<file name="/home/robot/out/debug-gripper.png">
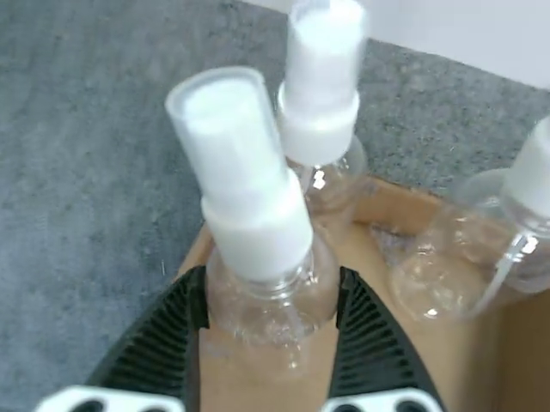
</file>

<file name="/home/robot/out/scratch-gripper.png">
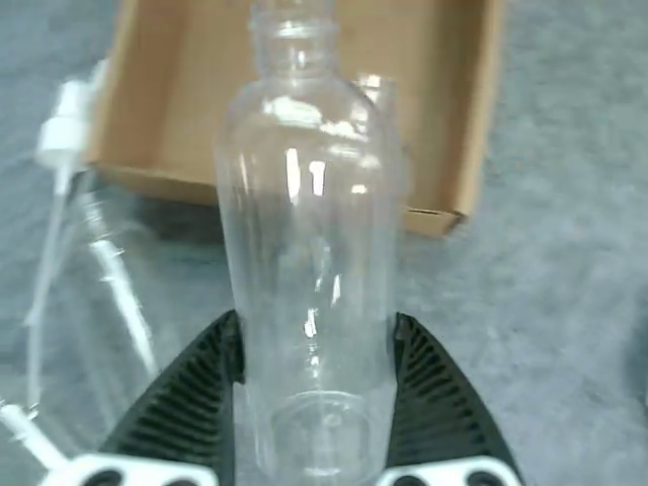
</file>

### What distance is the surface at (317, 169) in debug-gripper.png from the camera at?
11.6 centimetres.

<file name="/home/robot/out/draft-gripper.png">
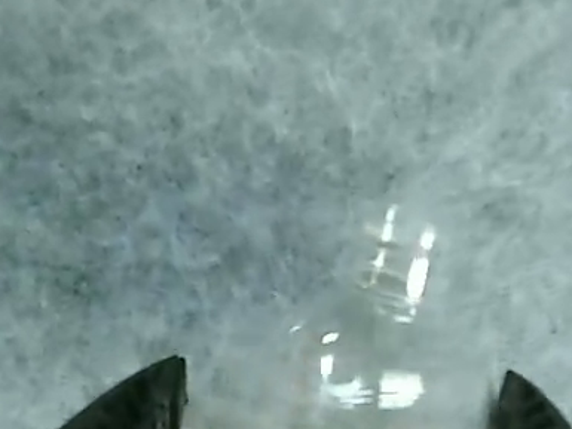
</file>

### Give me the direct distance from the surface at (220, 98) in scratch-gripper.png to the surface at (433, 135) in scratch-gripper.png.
10.1 centimetres.

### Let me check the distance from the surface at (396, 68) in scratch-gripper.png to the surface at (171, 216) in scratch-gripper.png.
12.4 centimetres.

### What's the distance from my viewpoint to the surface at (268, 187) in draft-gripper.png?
12.6 centimetres.

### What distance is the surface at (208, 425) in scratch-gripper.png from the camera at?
8.8 centimetres.

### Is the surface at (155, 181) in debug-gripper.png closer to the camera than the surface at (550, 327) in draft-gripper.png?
No.

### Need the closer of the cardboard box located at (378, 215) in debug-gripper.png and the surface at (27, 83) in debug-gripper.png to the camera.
The cardboard box located at (378, 215) in debug-gripper.png.

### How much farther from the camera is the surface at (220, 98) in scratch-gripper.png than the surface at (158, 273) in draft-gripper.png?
8.8 centimetres.

